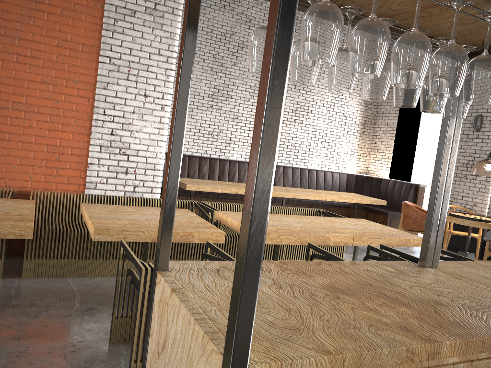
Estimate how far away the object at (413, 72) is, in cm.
153.0
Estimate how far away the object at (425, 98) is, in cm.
159.1
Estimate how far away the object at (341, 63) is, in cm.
140.0
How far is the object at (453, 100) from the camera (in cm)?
164.7
